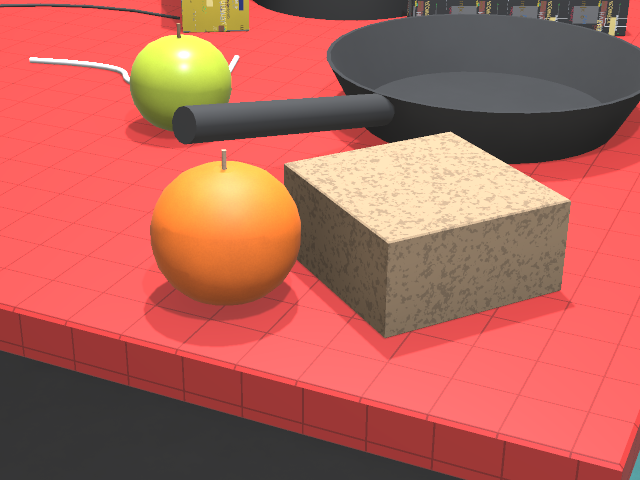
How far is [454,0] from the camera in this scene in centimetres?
105.3

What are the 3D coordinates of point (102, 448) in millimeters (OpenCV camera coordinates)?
(-318, 305, 1717)

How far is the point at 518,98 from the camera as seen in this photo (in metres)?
0.904

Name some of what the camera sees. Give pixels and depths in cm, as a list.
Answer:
- pan (455, 78): 94.6 cm

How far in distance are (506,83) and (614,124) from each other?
0.147 metres

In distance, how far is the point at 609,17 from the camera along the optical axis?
1065 millimetres

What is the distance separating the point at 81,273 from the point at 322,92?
0.336 metres

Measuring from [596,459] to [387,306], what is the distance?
130 millimetres

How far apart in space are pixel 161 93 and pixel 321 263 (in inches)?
9.09

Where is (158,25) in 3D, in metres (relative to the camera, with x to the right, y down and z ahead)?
(-0.150, -0.199, 1.091)

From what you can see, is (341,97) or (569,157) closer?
(341,97)

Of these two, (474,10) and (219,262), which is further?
(474,10)

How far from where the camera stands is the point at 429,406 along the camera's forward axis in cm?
53.4

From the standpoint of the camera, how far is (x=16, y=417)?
5.856 feet

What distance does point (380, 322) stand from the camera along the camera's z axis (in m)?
0.586

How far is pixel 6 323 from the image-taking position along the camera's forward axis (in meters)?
0.617

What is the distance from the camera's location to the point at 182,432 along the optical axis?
1755 millimetres

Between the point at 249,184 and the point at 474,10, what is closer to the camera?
the point at 249,184
